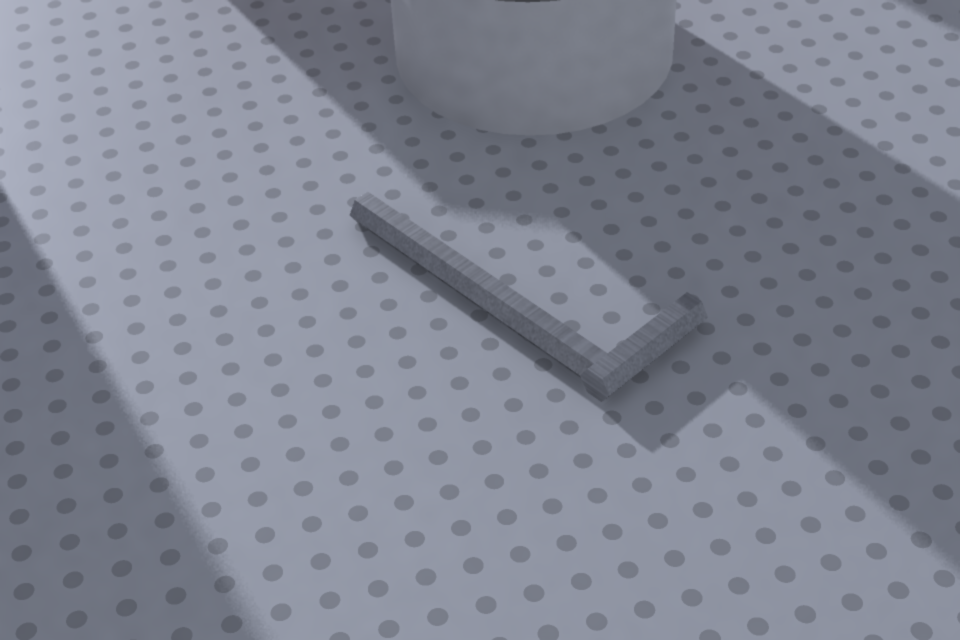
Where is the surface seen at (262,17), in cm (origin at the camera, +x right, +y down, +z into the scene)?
(-6.2, -8.6, 42.9)

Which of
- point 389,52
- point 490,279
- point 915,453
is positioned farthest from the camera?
point 389,52

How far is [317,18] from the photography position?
0.427 meters

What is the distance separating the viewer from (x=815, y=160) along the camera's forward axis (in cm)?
37.4

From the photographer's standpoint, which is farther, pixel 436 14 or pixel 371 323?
pixel 436 14

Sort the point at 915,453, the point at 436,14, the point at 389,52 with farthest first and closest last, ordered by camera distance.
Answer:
the point at 389,52 → the point at 436,14 → the point at 915,453

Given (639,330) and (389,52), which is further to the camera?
(389,52)

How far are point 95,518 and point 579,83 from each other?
160mm

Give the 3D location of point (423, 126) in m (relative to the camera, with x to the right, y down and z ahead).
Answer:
(-0.015, -0.050, 0.390)

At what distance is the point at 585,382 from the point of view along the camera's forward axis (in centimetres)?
32.1

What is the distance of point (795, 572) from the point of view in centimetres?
28.7

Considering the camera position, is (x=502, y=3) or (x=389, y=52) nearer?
(x=502, y=3)

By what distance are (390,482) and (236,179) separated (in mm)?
107

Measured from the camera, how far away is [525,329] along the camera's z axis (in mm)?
329

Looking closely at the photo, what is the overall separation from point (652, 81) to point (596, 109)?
0.064 feet

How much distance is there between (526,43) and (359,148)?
0.052m

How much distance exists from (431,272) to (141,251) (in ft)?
0.235

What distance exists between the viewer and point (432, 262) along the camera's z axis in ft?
1.131

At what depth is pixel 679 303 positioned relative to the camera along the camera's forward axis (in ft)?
1.082

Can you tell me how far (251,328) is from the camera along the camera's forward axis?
1.114 feet

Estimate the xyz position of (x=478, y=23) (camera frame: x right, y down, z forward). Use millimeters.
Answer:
(0, -72, 365)

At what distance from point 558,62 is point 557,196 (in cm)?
3.3

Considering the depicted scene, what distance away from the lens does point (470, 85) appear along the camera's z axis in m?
0.379
